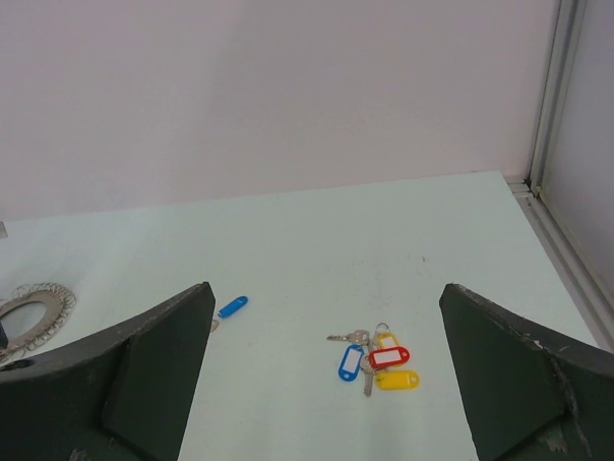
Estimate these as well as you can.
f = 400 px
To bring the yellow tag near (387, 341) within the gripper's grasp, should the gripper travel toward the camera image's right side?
yes
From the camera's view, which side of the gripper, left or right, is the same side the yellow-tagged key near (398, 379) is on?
right
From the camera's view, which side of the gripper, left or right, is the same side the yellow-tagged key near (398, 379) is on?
right
